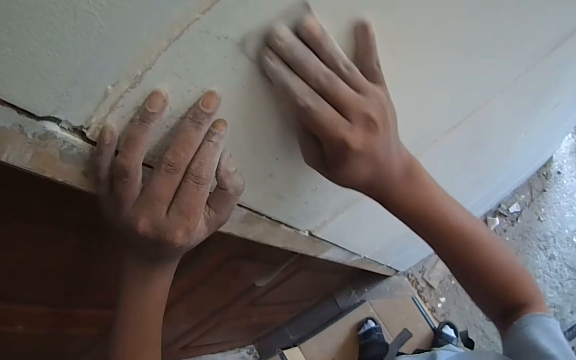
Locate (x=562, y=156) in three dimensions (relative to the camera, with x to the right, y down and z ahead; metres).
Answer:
(1.546, -0.192, 1.319)

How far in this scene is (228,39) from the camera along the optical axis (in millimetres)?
158

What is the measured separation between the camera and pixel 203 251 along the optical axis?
0.54m

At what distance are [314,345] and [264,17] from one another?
4.800 feet

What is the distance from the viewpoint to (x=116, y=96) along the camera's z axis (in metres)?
0.15

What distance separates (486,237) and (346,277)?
1157mm

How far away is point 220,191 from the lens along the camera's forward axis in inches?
8.38

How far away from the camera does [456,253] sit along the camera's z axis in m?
0.26

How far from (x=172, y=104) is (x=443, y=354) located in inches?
23.17

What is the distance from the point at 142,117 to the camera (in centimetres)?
15.7

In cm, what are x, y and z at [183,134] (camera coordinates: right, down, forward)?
(-5.9, -2.6, 17.3)

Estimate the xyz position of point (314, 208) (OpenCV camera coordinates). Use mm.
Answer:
(32, 34, 381)

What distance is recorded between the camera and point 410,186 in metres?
0.25

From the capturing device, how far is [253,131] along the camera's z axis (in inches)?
9.25

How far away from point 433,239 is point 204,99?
22.4 cm

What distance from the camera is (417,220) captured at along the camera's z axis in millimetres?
261
